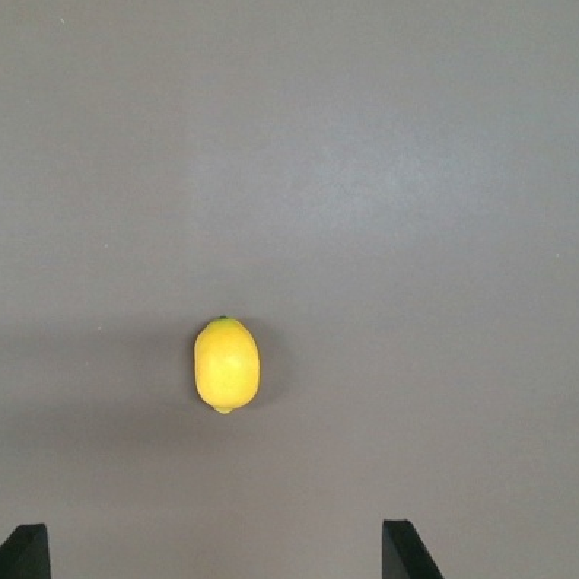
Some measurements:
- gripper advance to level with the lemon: 35.2 centimetres
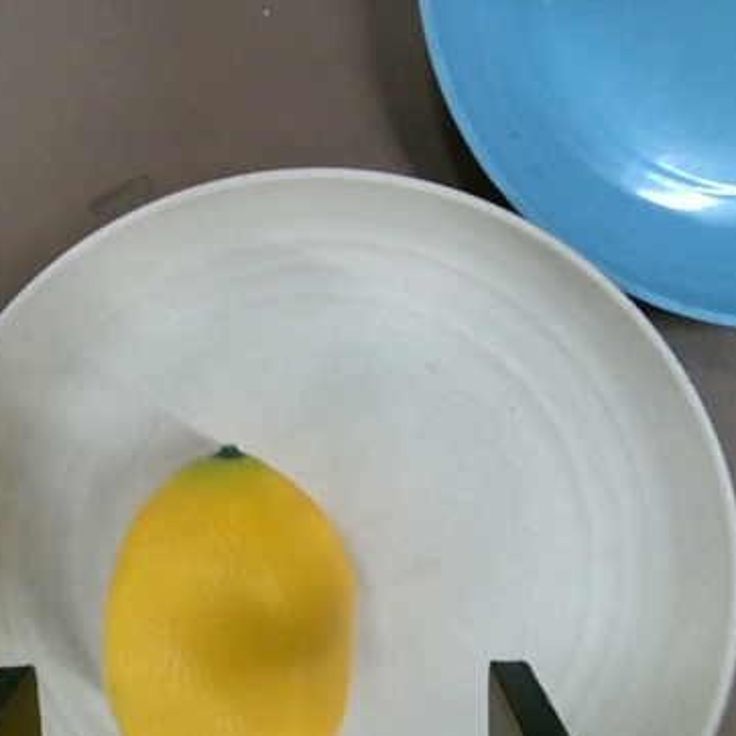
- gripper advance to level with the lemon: 1.8 centimetres
